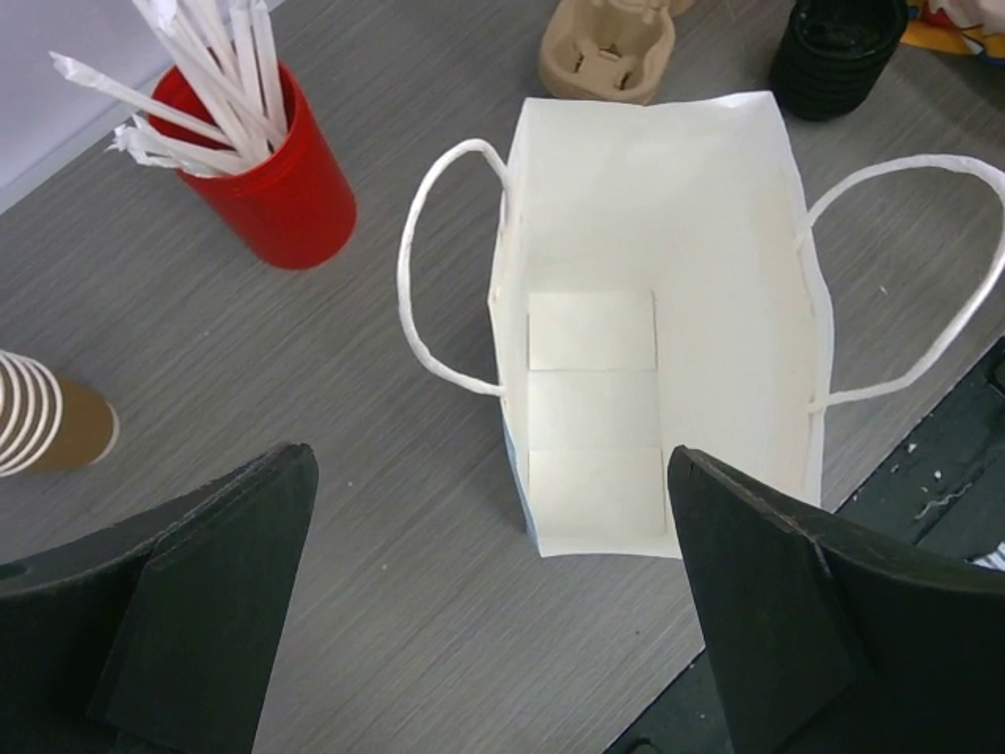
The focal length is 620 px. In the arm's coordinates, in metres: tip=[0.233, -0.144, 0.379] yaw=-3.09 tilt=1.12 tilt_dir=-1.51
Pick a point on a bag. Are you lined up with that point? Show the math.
Bag: at (661, 310)
Where the gripper would land if lowered straight down: (510, 512)
Gap right in the picture ≈ 0.131 m
Gap up in the picture ≈ 0.166 m
Picture right, in the arm's axes = (cos(yaw), sin(yaw)) = (cos(-3.09), sin(-3.09)) = (-0.999, -0.052)
Picture up, in the arm's axes = (-sin(yaw), cos(yaw)) = (0.052, -0.999)
Move = gap right * picture right + gap up * picture up = 0.131 * (-0.999, -0.052) + 0.166 * (0.052, -0.999) = (-0.122, -0.173) m
Goal = tip + move = (0.233, -0.144) + (-0.122, -0.173) = (0.111, -0.317) m
Length of the move = sqrt((-0.122)^2 + (-0.173)^2) = 0.212 m
Lined up (within 0.02 m)? 0.212 >= 0.02, so no
